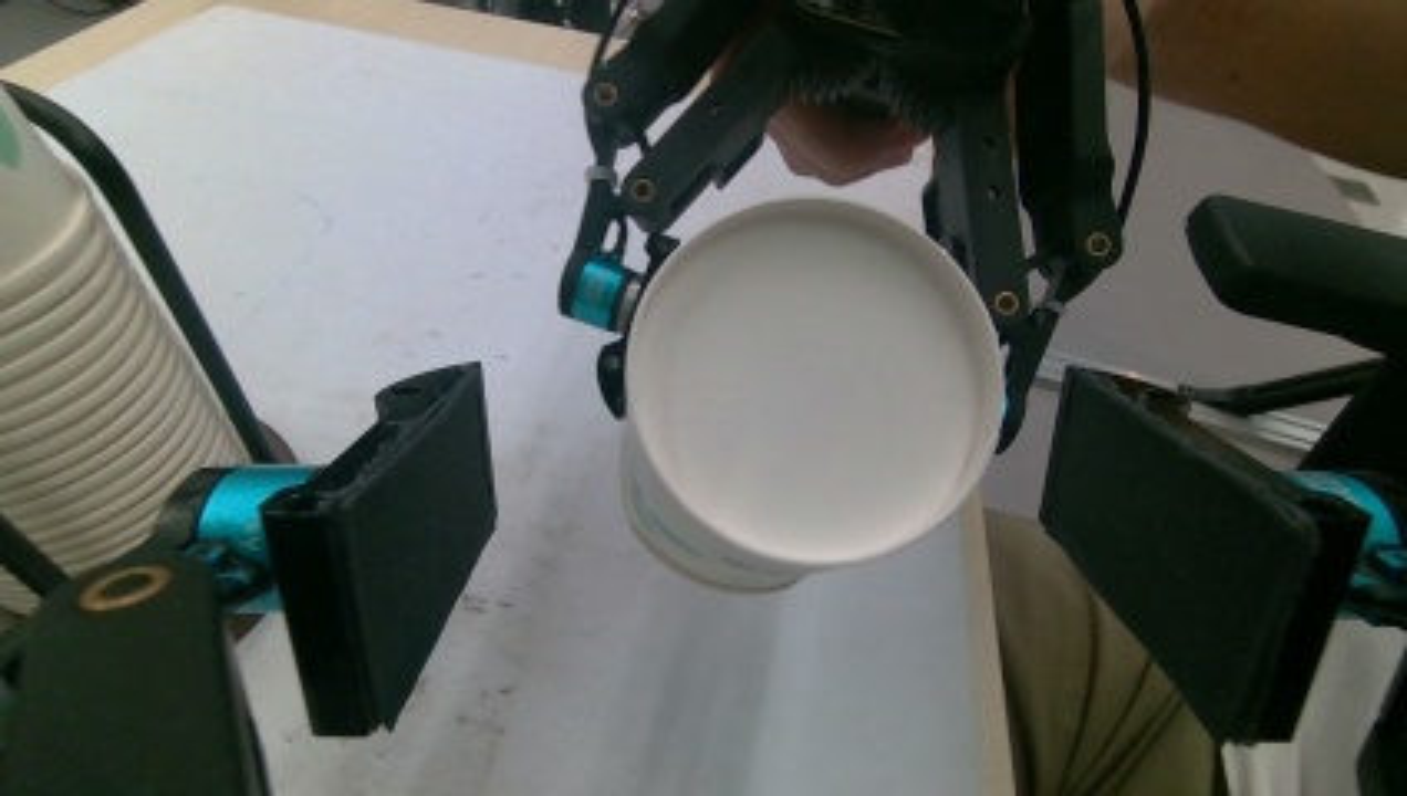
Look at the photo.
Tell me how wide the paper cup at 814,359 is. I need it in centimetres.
6.3
